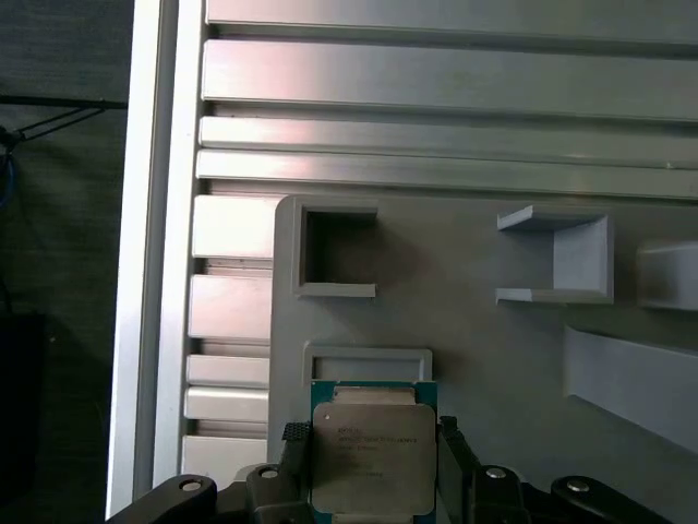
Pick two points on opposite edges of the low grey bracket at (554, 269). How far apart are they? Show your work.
Physical size ≈ 3.8 cm
Opposite edges: (554, 303), (556, 208)
Size in pixels = √((556 - 554)² + (303 - 208)²) = 95 px
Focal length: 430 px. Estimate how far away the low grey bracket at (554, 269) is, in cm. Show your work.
Distance = focal length · physical size / size in pixels = 430 · 3.8 / 95 = 17.2 cm
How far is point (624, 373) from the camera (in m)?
0.166
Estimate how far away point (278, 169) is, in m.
0.217
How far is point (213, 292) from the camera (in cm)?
21.6
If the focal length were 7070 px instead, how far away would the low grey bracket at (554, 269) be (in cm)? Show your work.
Distance = focal length · physical size / size in pixels = 7070 · 3.8 / 95 = 282.8 cm
